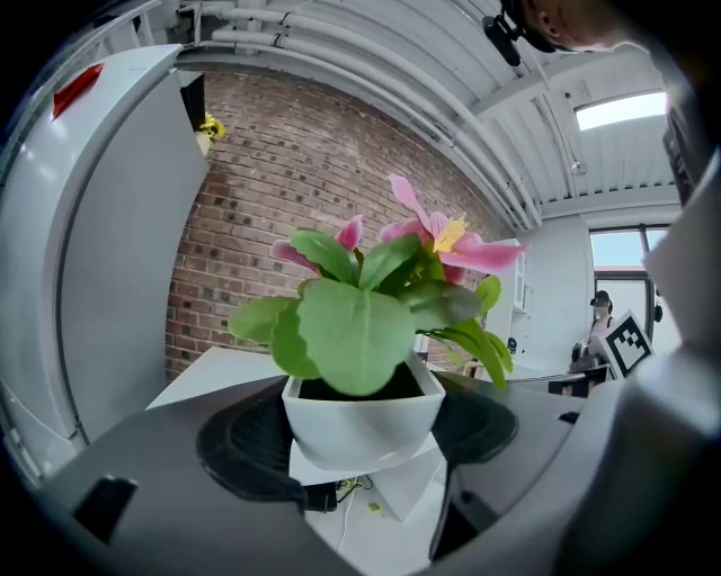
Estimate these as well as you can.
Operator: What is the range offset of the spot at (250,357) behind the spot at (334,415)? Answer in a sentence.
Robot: The difference in camera distance, the spot at (250,357) minus the spot at (334,415), is 55.7 cm.
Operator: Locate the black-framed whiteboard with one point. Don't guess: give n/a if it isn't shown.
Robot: n/a
